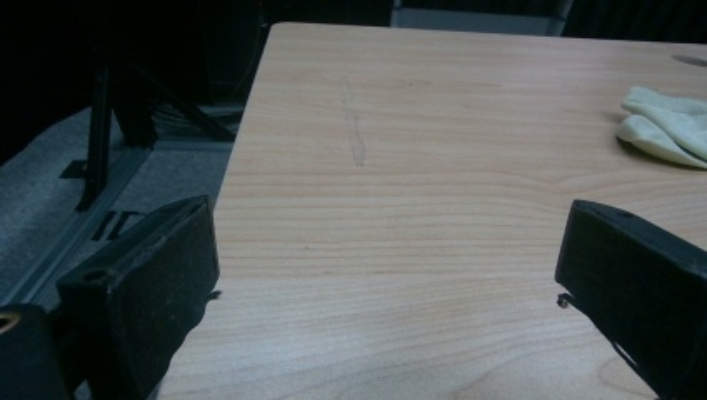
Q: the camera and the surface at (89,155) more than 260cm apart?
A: no
